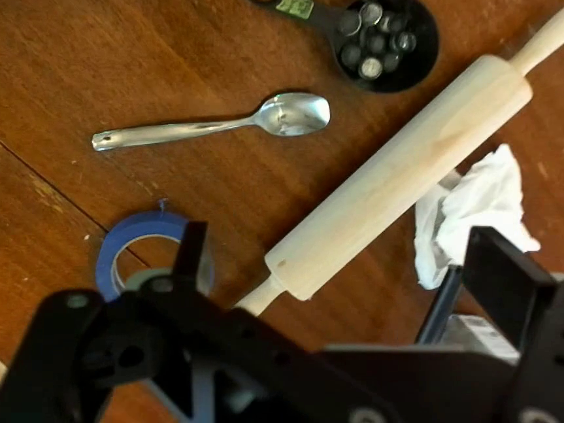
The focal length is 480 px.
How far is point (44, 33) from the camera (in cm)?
38.8
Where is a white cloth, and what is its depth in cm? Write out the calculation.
Position in the image: (483, 207)
Endpoints: (414, 236), (522, 196)
Apparent size = √((522 − 414)² + (236 − 196)²) = 115 px
Physical size ≈ 11.1 cm
Depth = focal length × physical size / apparent size = 480 × 11.1 / 115 = 46.3 cm
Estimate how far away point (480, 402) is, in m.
0.082
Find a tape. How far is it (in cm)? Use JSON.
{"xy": [104, 263], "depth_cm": 43.4}
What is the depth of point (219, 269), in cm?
48.3
